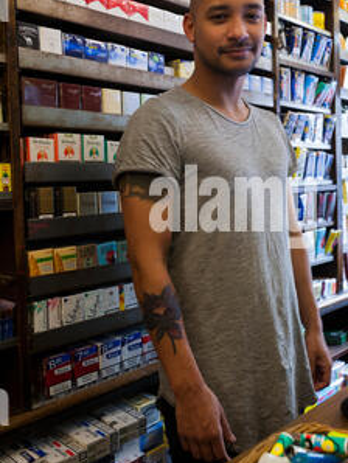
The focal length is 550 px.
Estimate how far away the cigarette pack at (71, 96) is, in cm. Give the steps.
Edge pixels: (70, 83), (70, 109)
Physical size ~ 8.2 cm
Size in pixels = 109 - 83 = 26 px
Depth = focal length * physical size / size in pixels = 550 * 8.2 / 26 = 173.5 cm
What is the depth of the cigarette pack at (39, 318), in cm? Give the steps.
Edge pixels: (39, 300), (39, 332)
Physical size ~ 9.6 cm
Size in pixels = 332 - 300 = 32 px
Depth = focal length * physical size / size in pixels = 550 * 9.6 / 32 = 165.0 cm
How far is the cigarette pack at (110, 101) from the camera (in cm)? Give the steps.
Edge pixels: (111, 89), (111, 114)
Physical size ~ 8.6 cm
Size in pixels = 114 - 89 = 25 px
Depth = focal length * physical size / size in pixels = 550 * 8.6 / 25 = 189.2 cm
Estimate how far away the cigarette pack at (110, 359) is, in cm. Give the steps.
Edge pixels: (110, 337), (110, 376)
Physical size ~ 13.5 cm
Size in pixels = 376 - 337 = 39 px
Depth = focal length * physical size / size in pixels = 550 * 13.5 / 39 = 190.4 cm
